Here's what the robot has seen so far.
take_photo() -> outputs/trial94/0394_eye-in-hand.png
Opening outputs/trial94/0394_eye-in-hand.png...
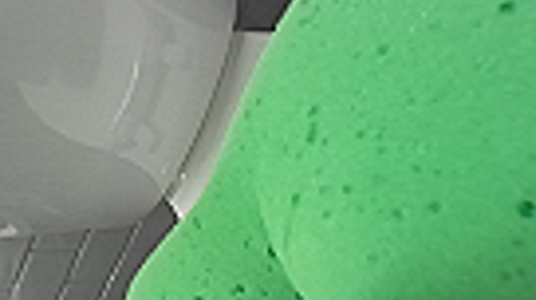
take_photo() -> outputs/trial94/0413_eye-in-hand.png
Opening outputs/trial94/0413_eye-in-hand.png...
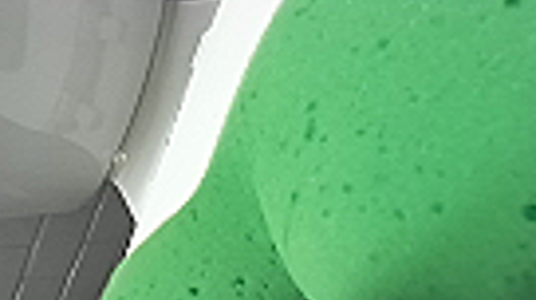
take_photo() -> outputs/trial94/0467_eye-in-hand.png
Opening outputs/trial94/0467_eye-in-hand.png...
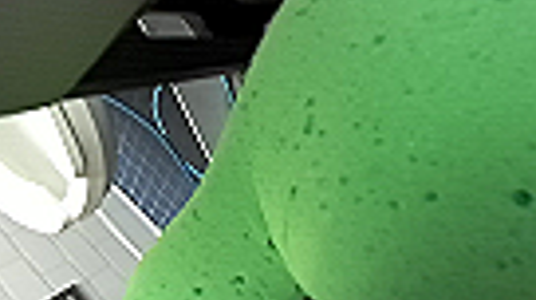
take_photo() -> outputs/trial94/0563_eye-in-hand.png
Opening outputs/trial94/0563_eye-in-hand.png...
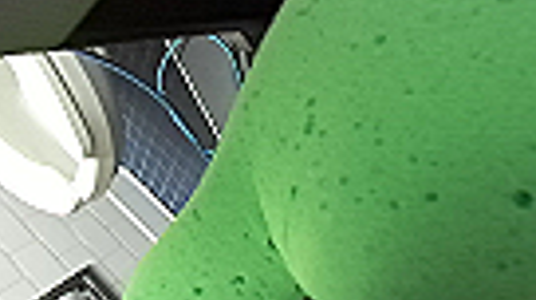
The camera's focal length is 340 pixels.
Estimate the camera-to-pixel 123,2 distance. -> Somewhere near 12.3 cm.
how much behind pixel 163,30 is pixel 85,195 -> It's 49.1 cm deeper.
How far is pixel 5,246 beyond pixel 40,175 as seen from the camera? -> Something like 28.9 cm.
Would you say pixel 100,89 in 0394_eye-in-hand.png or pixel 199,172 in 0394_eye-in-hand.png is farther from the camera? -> I think pixel 199,172 in 0394_eye-in-hand.png.
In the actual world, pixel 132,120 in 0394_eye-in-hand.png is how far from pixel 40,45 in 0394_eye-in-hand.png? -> That's roughly 9.2 cm.
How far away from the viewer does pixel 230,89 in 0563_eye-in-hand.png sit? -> 49.1 cm.
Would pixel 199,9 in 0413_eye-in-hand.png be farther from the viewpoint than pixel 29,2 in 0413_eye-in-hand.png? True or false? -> true
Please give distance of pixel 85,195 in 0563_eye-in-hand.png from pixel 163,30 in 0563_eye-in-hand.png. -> Roughly 58.6 cm.
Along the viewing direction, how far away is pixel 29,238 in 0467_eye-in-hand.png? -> That's 104.2 cm.
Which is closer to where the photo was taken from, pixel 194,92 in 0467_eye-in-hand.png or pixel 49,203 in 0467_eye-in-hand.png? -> Pixel 194,92 in 0467_eye-in-hand.png is closest.
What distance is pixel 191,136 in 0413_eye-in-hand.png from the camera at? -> It's roughly 24.1 cm from the lens.
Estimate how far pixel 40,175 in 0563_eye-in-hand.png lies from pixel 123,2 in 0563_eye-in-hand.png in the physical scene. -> About 69.9 cm.
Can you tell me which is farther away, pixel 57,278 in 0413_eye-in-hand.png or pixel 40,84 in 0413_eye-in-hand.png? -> My answer is pixel 57,278 in 0413_eye-in-hand.png.
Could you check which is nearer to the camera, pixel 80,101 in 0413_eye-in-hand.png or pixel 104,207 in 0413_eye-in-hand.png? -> Pixel 80,101 in 0413_eye-in-hand.png is the nearer one.
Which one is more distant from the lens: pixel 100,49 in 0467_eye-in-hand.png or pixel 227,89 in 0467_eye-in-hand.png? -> Pixel 227,89 in 0467_eye-in-hand.png sits farther back.
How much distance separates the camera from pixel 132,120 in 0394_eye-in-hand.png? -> 32.6 cm, roughly.
